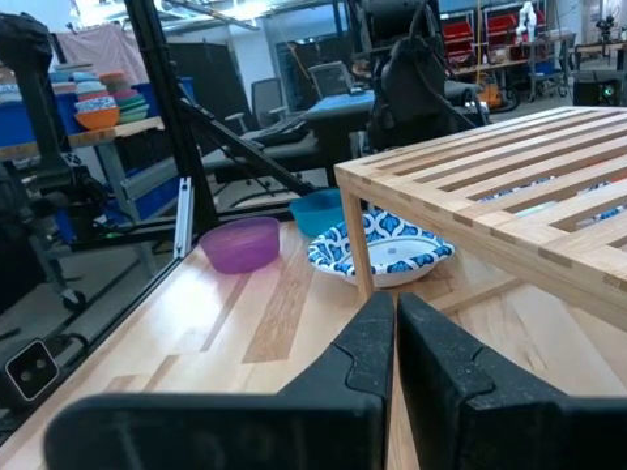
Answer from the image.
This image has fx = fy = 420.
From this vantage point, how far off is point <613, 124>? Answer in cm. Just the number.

30.0

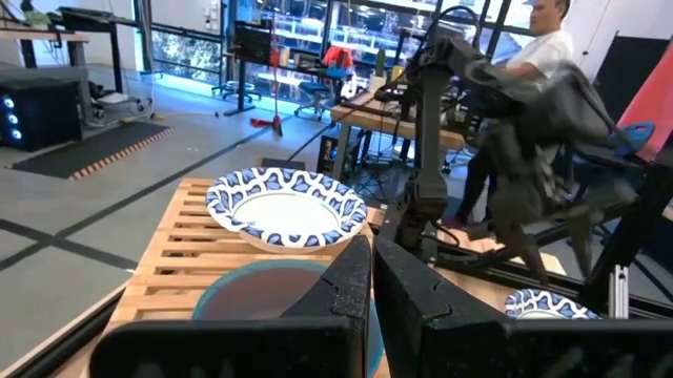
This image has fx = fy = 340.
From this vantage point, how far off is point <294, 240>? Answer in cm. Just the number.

32.7

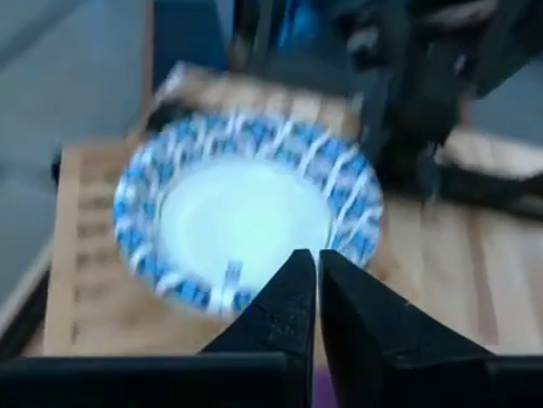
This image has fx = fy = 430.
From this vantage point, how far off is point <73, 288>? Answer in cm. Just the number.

28.8

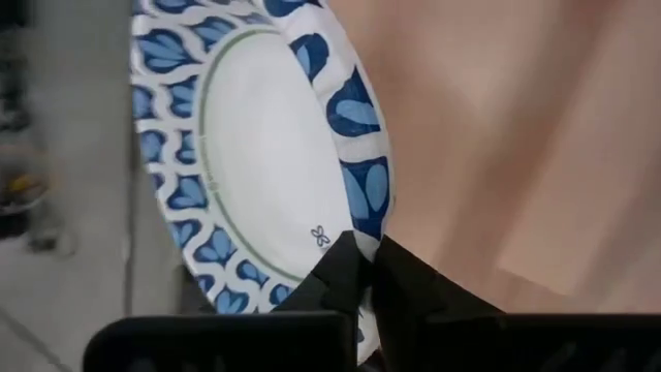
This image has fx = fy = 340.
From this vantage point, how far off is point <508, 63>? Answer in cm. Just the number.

18.7

